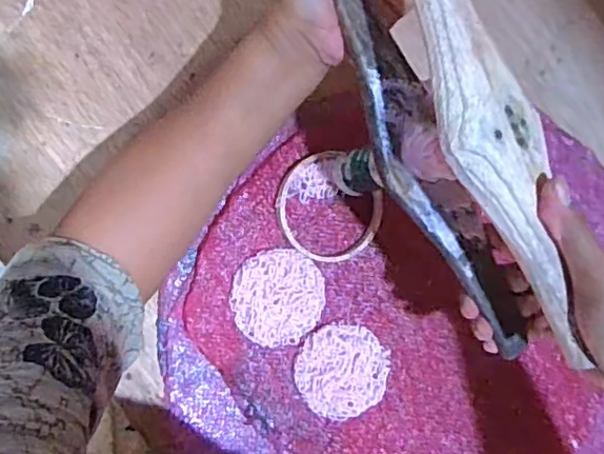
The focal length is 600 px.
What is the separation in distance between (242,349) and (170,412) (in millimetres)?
75

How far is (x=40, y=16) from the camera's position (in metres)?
0.44

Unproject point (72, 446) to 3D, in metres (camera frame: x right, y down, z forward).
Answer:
(-0.103, 0.098, 0.255)

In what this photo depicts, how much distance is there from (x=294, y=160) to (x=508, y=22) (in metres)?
0.24

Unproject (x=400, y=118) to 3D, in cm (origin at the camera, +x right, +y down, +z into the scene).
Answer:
(6.2, -7.1, 40.7)

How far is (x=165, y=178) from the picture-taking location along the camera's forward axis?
378 mm

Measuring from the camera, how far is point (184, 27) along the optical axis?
470 millimetres

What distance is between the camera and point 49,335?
0.29m

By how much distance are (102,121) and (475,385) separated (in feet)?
1.25

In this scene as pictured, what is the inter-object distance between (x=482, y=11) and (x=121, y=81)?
1.067 feet

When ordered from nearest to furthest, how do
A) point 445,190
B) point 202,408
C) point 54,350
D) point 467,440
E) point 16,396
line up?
point 16,396, point 54,350, point 445,190, point 202,408, point 467,440

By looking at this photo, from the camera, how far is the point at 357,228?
51.0 cm

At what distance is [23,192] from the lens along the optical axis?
434mm

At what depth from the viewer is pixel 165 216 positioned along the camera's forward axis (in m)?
0.38

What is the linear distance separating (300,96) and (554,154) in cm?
27.0

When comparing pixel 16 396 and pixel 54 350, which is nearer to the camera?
pixel 16 396

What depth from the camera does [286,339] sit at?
0.49 meters

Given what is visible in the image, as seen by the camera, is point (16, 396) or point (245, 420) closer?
point (16, 396)

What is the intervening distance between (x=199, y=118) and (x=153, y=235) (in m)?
0.08

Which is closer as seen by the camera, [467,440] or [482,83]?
[482,83]

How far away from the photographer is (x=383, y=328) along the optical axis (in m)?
0.52

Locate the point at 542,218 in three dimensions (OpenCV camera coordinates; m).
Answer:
(0.131, -0.005, 0.363)

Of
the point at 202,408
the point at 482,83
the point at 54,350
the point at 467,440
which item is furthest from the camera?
the point at 467,440
